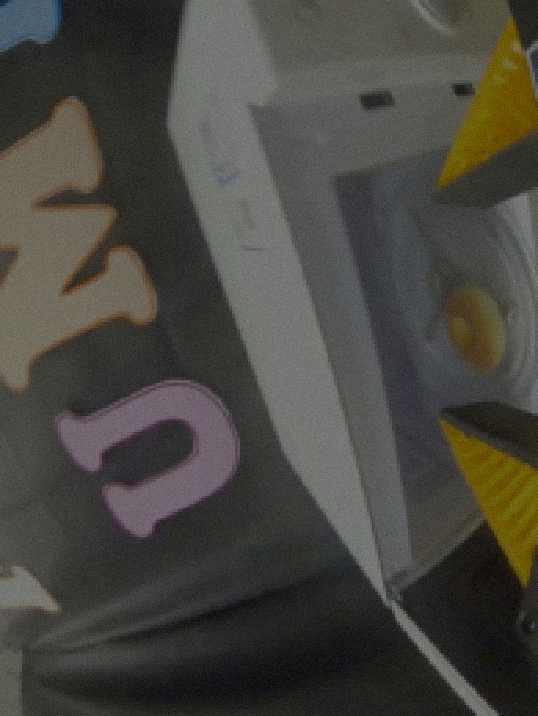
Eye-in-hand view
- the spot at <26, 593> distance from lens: 695 mm
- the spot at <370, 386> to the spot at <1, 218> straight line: 601 mm
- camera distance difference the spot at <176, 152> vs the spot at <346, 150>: 348 mm
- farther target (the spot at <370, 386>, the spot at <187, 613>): The spot at <187, 613>
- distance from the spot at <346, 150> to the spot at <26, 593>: 1088 mm
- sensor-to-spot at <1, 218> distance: 461 mm
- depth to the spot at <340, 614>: 724 mm
